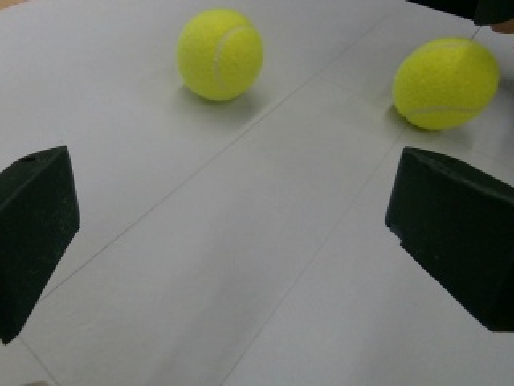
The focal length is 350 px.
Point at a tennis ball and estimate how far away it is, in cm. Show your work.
Location: (445, 84)
Edges: (414, 51), (477, 115)
Span in the image = sqrt((477 - 414)**2 + (115 - 51)**2) = 90 px
Physical span ~ 6.5 cm
Distance from the camera = focal length * physical span / span in the image = 350 * 6.5 / 90 = 25.3 cm
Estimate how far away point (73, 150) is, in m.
0.238
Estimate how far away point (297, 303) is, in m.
0.180
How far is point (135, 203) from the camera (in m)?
0.214
